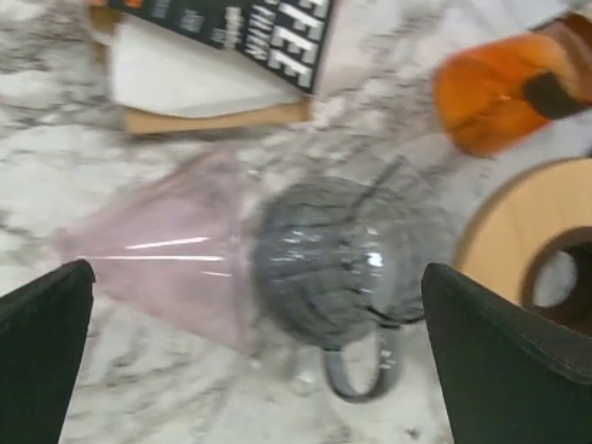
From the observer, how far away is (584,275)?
0.27 m

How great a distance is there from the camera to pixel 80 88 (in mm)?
324

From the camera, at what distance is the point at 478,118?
1.535 feet

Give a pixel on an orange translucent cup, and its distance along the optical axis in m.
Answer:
(520, 84), 0.404 m

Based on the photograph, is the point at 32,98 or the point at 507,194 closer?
the point at 507,194

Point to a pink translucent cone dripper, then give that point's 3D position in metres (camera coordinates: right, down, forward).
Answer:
(164, 255), at (-0.079, 0.020, 0.335)

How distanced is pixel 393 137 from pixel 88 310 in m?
0.32

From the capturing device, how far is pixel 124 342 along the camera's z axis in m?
0.32

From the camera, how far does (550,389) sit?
82mm

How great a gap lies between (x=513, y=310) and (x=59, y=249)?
10.41 inches

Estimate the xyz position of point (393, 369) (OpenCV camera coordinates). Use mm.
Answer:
(52, 78, 301)

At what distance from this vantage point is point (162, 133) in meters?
0.34

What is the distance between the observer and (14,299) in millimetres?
112

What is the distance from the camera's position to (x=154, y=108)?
0.31 meters

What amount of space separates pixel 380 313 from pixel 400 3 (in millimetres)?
279

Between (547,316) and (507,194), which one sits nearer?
(507,194)

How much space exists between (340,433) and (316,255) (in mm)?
143

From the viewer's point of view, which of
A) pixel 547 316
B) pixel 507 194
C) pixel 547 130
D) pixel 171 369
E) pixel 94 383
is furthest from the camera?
pixel 547 130

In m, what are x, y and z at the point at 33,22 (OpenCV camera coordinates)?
(-0.153, -0.117, 0.316)

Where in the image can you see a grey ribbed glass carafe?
[335,255]
